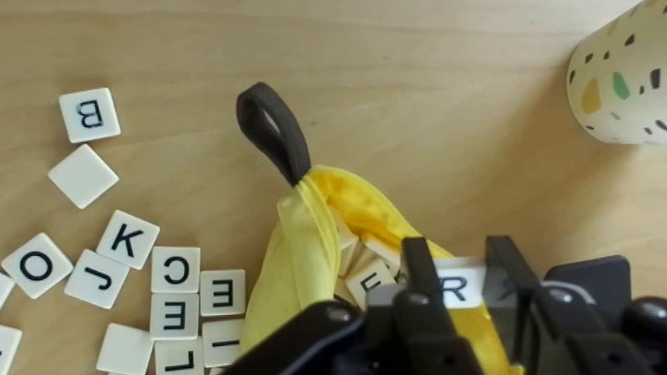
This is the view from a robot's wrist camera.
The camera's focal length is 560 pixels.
What is the true 3D distance from the spot at pixel (189, 167) to the banana purse at (291, 256)?
(A) 6.6 cm
(B) 4.5 cm
=> A
what is distance of the spot at pixel (72, 155) to the camera
(A) 36.8 cm
(B) 22.7 cm
(C) 14.0 cm
=> B
how much behind the spot at pixel (62, 79) is the spot at pixel (577, 161)
(A) 8.3 cm
(B) 5.0 cm
=> B
The banana purse at (291, 256) and the spot at pixel (501, 17): which is further from the camera?
(A) the spot at pixel (501, 17)
(B) the banana purse at (291, 256)
=> A
